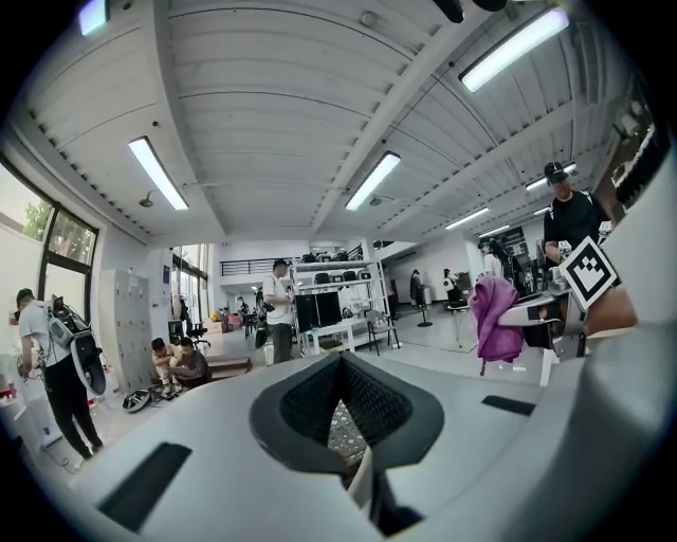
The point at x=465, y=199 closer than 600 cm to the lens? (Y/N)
Y

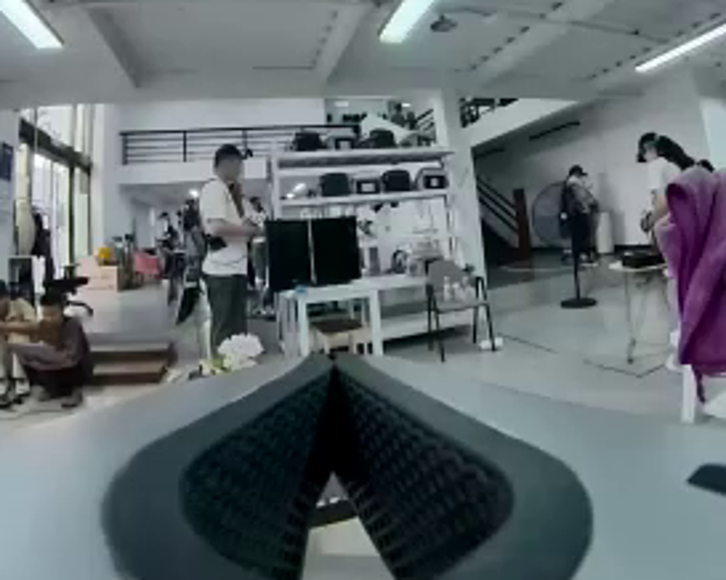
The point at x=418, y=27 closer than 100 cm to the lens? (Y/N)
N

